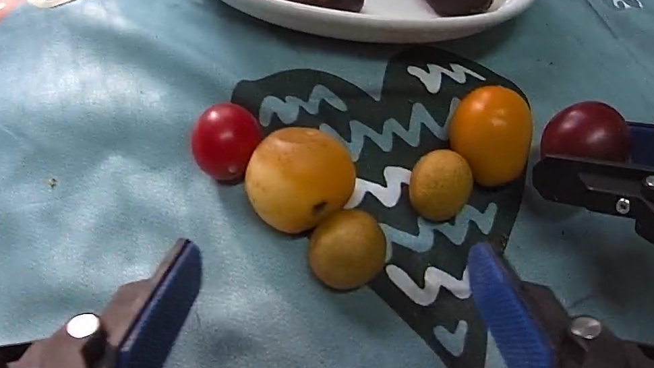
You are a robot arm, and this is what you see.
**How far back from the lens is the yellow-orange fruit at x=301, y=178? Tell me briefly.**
The camera is 0.137 m from the yellow-orange fruit at x=301, y=178.

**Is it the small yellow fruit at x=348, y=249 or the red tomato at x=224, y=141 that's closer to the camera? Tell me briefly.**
The small yellow fruit is nearer.

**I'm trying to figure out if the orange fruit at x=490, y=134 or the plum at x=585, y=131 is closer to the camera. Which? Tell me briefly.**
The closer one is the plum.

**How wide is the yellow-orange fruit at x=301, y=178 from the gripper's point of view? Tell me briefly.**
I'd say 0.039 m.

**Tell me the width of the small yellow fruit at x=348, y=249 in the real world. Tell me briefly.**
Somewhere near 0.027 m.

